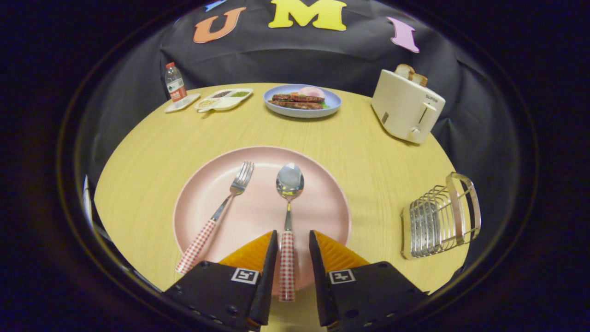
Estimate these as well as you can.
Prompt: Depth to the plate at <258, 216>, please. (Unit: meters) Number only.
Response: 0.162

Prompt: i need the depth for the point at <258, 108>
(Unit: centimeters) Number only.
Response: 35.0

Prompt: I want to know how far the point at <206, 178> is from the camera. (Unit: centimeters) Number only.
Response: 17.3

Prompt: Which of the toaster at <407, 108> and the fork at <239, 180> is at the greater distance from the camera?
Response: toaster

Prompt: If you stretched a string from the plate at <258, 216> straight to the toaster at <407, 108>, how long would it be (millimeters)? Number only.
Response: 359

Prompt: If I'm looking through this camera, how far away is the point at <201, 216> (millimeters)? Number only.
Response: 147

